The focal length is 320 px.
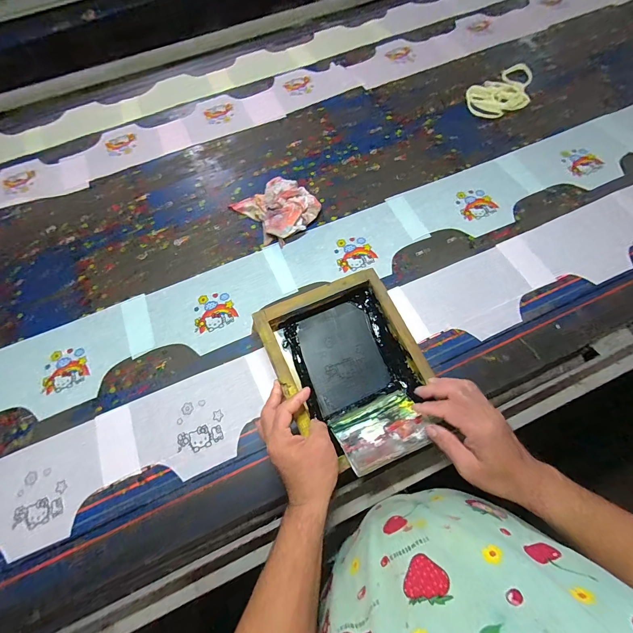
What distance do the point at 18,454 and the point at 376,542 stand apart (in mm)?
559

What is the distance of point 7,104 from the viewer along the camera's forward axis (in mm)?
1071

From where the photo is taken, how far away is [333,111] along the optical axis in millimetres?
826

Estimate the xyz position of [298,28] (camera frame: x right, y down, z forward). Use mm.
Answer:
(-60, -960, 1076)

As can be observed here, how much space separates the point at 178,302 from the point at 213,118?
21.41 inches

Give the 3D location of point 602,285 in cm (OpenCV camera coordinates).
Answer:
(52.1, -5.6, 58.9)

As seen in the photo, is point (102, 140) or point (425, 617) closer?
point (425, 617)

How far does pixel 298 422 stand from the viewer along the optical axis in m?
0.467

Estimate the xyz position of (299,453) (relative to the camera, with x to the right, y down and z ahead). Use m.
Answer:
(-0.021, 0.169, 0.400)

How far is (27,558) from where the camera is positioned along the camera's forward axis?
18.22 inches

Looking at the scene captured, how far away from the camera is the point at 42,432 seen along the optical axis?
0.529m

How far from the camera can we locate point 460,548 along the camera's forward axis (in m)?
0.328

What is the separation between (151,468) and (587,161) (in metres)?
1.057

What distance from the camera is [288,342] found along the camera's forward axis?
1.805 feet

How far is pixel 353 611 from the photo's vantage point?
0.317 meters

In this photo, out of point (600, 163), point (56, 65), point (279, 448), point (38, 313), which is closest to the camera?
point (279, 448)

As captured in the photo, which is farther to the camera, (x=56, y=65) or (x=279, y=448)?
(x=56, y=65)

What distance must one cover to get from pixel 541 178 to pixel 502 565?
743 millimetres

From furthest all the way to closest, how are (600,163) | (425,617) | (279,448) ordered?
(600,163) > (279,448) > (425,617)

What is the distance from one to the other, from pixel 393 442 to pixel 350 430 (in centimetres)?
6.5

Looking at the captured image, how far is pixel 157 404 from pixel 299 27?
1.249 m

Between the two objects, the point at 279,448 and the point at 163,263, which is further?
the point at 163,263

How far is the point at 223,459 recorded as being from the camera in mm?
504
